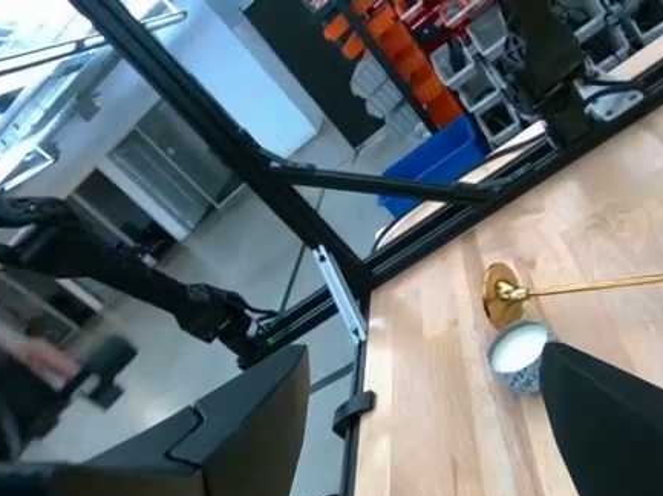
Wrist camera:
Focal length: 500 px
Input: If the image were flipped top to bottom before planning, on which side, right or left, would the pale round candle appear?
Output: Right
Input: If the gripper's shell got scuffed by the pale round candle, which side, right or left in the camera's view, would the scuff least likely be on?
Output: Left
